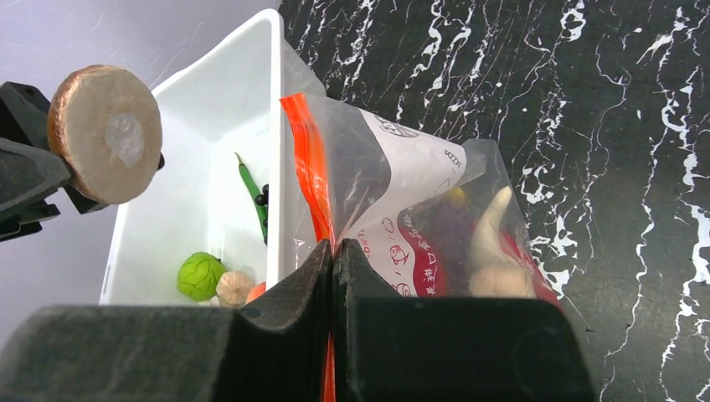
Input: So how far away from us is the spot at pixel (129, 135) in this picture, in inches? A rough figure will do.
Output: I'd say 8 in.
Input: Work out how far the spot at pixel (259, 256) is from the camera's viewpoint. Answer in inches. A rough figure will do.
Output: It's 21 in away.
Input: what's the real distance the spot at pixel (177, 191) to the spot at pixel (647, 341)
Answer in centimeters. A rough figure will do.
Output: It comes to 62 cm.
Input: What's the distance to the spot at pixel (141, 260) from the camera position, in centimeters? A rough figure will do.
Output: It's roughly 51 cm from the lens.
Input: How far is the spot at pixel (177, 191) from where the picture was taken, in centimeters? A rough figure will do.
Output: 59 cm, roughly.
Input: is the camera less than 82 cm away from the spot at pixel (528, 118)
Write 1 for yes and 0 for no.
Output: 1
